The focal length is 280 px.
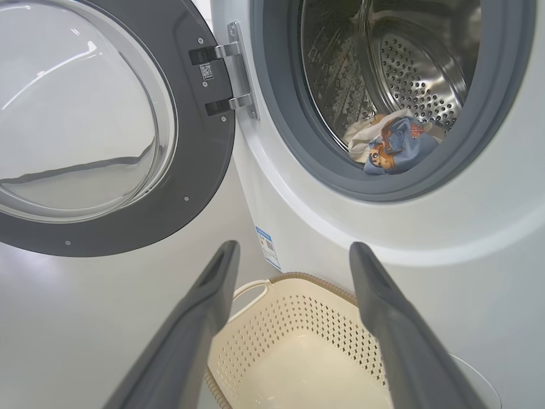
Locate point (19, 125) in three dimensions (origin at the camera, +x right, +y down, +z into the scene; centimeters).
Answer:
(-34.0, -10.6, 38.5)

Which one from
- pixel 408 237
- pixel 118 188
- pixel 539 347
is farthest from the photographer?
pixel 118 188

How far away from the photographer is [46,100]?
384 millimetres

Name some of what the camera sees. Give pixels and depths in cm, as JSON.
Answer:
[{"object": "clothes", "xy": [394, 145], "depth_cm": 37.4}]

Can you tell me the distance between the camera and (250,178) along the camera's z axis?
0.59 m

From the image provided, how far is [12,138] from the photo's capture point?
389 millimetres

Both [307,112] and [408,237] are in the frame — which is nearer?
[408,237]

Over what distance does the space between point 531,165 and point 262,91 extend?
1.190ft

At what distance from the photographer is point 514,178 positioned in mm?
218

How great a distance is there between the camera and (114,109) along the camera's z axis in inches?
16.31

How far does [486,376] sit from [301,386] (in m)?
0.29

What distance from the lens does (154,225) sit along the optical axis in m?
0.52

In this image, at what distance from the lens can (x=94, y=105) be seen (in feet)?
1.33

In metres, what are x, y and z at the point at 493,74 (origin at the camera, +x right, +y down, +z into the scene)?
(0.164, -0.097, 0.202)

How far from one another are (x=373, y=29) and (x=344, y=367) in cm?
72.7

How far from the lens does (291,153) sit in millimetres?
471

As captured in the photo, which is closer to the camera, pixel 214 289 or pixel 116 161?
pixel 214 289

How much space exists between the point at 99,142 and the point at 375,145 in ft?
1.32
